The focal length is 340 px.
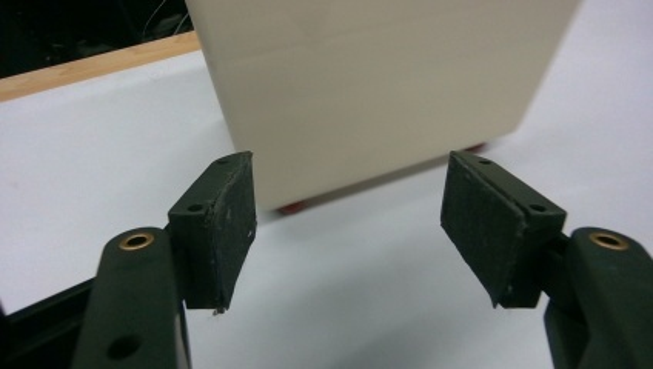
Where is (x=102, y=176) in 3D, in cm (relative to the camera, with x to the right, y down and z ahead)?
(-14.8, -0.6, 21.9)

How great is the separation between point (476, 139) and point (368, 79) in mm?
93

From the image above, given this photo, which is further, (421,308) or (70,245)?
(70,245)

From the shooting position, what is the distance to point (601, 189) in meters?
0.196

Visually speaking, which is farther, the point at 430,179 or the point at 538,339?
the point at 430,179

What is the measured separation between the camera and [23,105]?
274mm

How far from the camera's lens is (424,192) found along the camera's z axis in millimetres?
200

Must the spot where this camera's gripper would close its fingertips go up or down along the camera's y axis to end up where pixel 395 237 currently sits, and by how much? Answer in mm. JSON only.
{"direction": "down", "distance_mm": 27}

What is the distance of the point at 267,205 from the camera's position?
179 millimetres

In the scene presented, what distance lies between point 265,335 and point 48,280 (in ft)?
0.395

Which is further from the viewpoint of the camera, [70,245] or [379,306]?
[70,245]

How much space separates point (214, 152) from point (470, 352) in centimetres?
18.9

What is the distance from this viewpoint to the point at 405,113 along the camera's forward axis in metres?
0.170

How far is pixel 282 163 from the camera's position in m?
0.165

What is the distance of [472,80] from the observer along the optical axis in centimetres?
17.1

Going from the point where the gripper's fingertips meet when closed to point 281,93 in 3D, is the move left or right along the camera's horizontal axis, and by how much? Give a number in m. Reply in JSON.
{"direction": "left", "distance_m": 0.029}

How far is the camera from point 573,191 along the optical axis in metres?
0.196

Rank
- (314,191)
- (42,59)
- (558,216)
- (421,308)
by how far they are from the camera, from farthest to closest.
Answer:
(42,59)
(314,191)
(421,308)
(558,216)

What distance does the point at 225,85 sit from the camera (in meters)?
0.129

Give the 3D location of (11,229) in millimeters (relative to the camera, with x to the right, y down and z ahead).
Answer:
(-184, 26, 194)

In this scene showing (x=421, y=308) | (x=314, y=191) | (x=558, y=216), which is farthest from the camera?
(x=314, y=191)

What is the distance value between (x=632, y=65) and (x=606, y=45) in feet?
0.115

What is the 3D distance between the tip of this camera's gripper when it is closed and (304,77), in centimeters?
5.7

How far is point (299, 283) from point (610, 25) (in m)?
0.389

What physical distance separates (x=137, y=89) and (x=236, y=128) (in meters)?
0.194

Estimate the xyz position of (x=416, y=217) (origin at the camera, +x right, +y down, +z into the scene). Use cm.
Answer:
(5.1, 1.9, 18.9)

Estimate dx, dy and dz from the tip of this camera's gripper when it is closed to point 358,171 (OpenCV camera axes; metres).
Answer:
(0.008, -0.009, 0.075)
